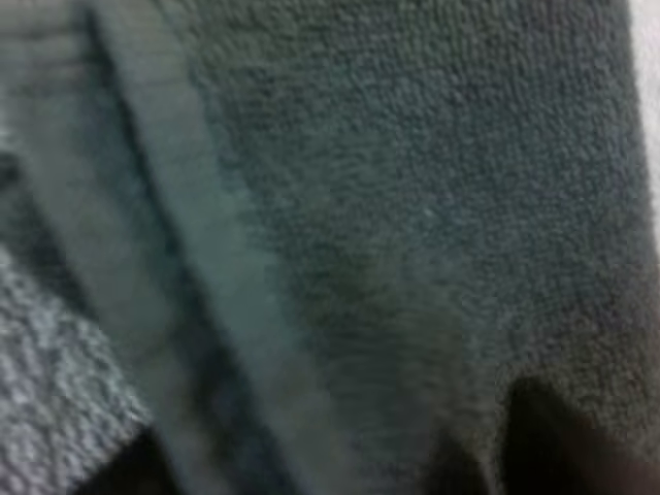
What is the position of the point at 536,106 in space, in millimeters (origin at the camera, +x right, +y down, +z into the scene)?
(37, -29, 122)

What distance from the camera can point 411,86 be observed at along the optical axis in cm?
10.9

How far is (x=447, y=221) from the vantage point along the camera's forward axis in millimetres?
116

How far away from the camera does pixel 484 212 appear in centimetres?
12.0

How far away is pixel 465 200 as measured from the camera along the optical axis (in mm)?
117

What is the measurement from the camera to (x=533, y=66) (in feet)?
0.395

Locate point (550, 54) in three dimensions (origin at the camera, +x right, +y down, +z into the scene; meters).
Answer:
(0.040, -0.039, 0.122)

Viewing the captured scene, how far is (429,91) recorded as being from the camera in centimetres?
11.1

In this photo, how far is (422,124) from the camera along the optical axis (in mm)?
111

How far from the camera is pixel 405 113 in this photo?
0.109 m

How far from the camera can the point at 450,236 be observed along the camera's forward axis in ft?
0.385

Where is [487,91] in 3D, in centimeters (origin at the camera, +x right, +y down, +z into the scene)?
(2.7, -3.1, 11.6)
